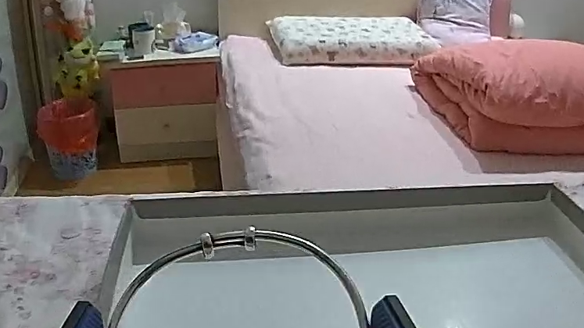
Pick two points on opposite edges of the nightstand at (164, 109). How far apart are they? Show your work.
Real size ≈ 46.6 cm
Edges: (161, 50), (168, 159)
Apparent size = √((168 − 161)² + (159 − 50)²) = 109 px
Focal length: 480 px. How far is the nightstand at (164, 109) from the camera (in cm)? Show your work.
Depth = focal length × real size / apparent size = 480 × 46.6 / 109 = 205.2 cm
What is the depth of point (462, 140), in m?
1.21
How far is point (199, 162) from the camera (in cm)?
206.5
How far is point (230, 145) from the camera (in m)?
1.52
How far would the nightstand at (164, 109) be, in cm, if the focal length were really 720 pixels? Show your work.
Depth = focal length × real size / apparent size = 720 × 46.6 / 109 = 307.8 cm
